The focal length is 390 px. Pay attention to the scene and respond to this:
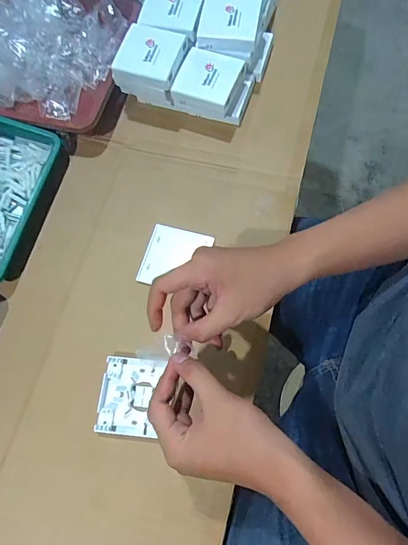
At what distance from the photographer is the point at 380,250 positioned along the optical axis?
1.275ft

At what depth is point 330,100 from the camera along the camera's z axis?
1.319 m

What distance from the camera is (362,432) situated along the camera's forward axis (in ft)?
1.141

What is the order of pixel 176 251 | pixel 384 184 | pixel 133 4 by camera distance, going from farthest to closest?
pixel 384 184
pixel 133 4
pixel 176 251

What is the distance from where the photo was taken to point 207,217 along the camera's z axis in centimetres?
55.7

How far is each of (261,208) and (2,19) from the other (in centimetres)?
49.7

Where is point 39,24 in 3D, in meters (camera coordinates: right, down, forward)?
(-0.256, -0.388, 0.609)

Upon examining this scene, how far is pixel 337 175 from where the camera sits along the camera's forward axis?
1.423 meters

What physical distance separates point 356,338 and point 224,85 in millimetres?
390

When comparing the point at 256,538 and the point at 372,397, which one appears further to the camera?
the point at 256,538

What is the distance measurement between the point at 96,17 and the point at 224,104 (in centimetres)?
27.9

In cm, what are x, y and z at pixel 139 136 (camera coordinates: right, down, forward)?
(-9.9, -21.2, 60.3)

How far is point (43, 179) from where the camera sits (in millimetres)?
565

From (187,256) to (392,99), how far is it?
1206 millimetres

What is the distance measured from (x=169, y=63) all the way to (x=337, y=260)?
0.378 metres

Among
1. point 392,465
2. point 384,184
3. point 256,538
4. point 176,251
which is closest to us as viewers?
point 392,465

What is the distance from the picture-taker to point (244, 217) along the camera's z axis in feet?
1.809

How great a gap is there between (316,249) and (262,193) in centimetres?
21.7

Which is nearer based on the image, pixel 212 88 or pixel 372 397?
pixel 372 397

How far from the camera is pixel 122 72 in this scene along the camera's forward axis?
544 millimetres

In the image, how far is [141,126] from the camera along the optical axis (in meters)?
0.607

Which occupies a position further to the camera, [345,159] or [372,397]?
[345,159]

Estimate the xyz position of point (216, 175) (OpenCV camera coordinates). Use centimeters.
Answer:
(1.9, -14.4, 57.7)
